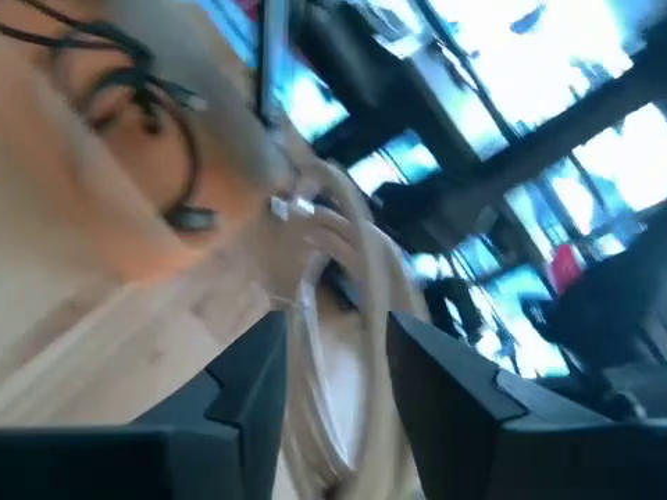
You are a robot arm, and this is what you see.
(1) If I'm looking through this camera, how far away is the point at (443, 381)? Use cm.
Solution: 7.5 cm
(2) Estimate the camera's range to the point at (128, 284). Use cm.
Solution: 30.4 cm
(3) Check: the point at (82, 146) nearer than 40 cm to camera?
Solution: yes
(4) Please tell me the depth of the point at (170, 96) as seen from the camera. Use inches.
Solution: 15.4 in
